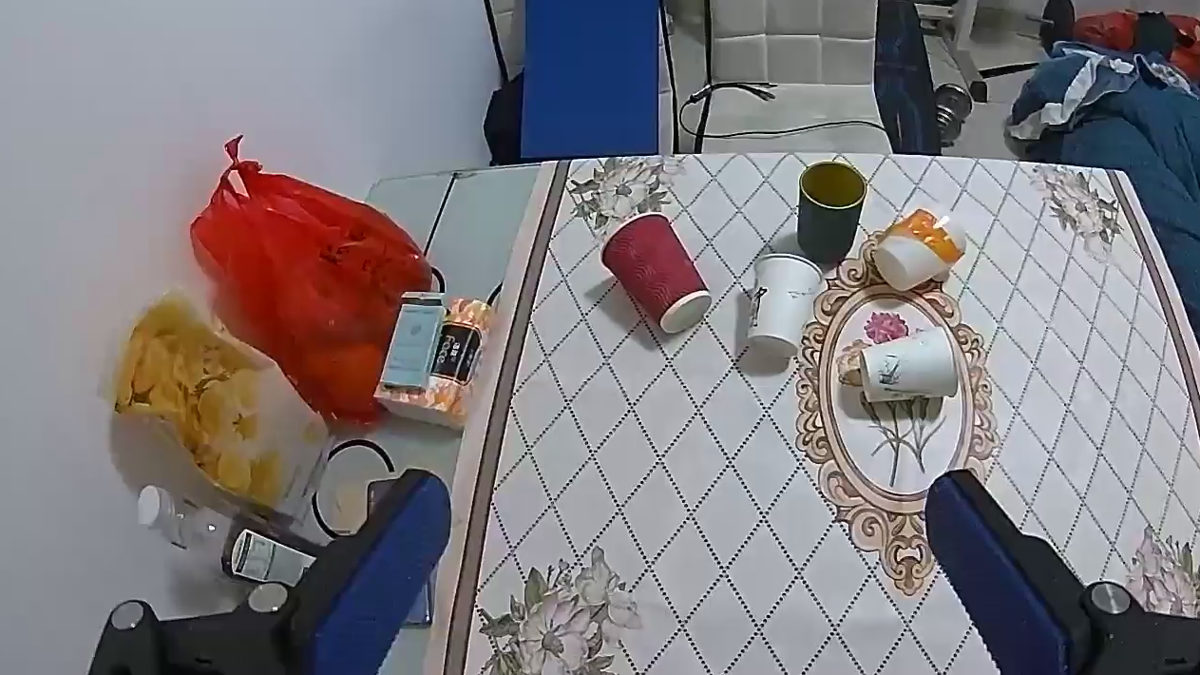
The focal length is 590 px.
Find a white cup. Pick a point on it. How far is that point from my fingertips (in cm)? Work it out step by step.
Where the fingertips would meet: pixel (686, 455), depth: about 13.1 cm
White cup: pixel (788, 280), depth: about 59.6 cm
Ahead = object depth - fingertip depth = 59.6 - 13.1 = 46.5 cm
Right of the fingertips: about 10.3 cm
Down from the fingertips: about -5.6 cm
Distance = sqrt(ahead^2 + right^2 + down^2) = sqrt(46.5^2 + 10.3^2 + (-5.6)^2) = 48.0 cm
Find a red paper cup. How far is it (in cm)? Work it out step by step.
Position in the image: (645, 255)
Edges: (621, 224), (699, 320)
Apparent size = sqrt((699 - 621)^2 + (320 - 224)^2) = 124 px
Actual size: about 13.2 cm
Distance from the camera = focal length * actual size / apparent size = 590 * 13.2 / 124 = 62.8 cm
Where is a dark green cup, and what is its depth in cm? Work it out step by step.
Position in the image: (830, 200)
Edges: (798, 212), (860, 215)
Apparent size = sqrt((860 - 798)^2 + (215 - 212)^2) = 62 px
Actual size: about 6.7 cm
Distance from the camera = focal length * actual size / apparent size = 590 * 6.7 / 62 = 63.8 cm
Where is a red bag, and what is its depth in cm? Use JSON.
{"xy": [308, 268], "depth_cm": 53.4}
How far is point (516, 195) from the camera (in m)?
0.799
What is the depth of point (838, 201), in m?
0.640
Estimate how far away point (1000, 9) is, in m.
2.208
